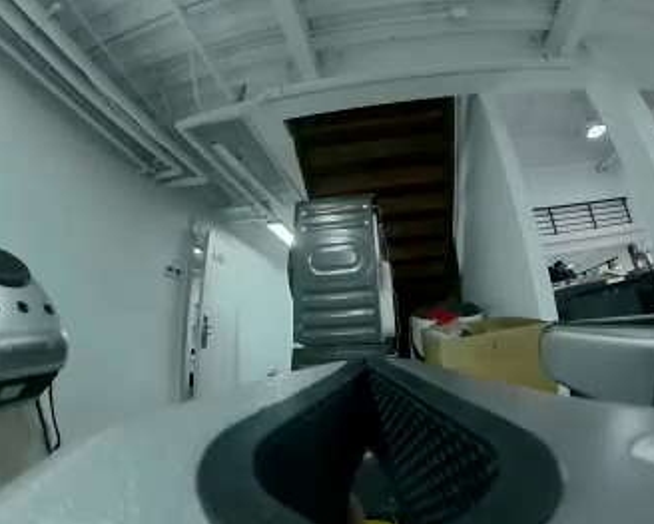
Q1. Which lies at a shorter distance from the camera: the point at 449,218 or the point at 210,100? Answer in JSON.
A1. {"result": "point at 210,100"}

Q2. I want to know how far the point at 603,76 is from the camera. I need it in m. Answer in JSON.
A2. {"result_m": 1.28}

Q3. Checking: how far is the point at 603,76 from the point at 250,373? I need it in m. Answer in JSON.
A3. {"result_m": 4.48}

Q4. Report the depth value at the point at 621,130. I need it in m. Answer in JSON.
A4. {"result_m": 1.28}

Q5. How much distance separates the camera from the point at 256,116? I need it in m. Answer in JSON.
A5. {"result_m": 1.92}

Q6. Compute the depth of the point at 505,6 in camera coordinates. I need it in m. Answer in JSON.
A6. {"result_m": 1.21}

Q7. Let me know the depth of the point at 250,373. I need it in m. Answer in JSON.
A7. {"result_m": 3.69}

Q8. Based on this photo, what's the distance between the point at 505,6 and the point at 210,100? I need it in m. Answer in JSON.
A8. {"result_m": 2.13}

